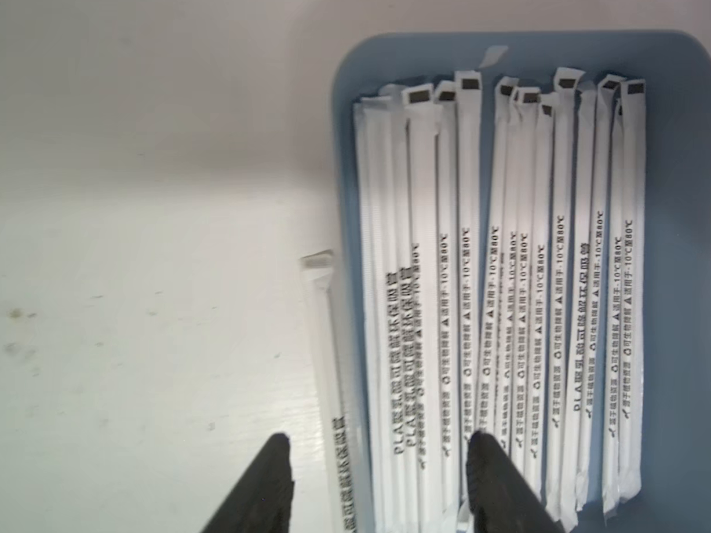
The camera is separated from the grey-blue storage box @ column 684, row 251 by 8.7 inches.
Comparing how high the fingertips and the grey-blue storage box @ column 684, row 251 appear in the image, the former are lower.
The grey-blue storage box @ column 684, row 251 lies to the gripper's right.
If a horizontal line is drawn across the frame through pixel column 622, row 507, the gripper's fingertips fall above it.
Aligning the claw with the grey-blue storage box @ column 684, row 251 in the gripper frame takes 6.6 inches to the right and 0.8 inches down.
